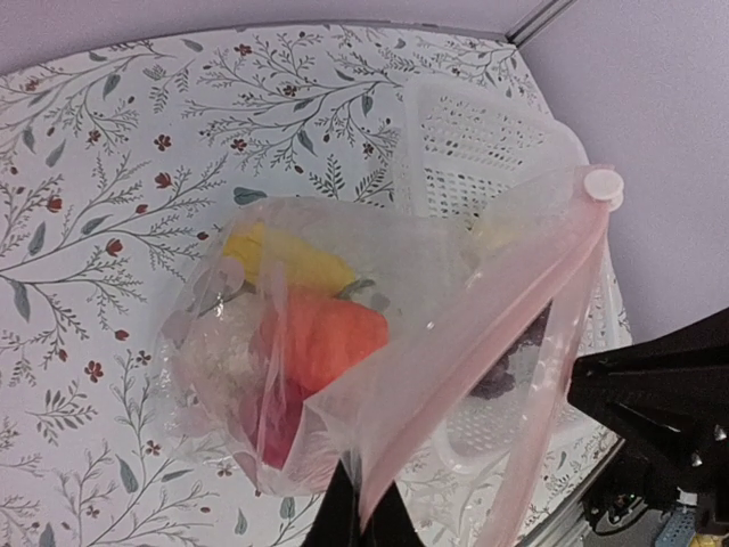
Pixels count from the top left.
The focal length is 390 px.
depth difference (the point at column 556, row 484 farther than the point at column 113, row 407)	165 millimeters
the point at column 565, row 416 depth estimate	331 millimeters
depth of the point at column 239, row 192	341 millimeters
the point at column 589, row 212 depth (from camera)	129 millimeters
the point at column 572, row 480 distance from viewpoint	438 millimeters
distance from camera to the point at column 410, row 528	60 millimeters
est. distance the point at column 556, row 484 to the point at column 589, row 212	465 millimeters
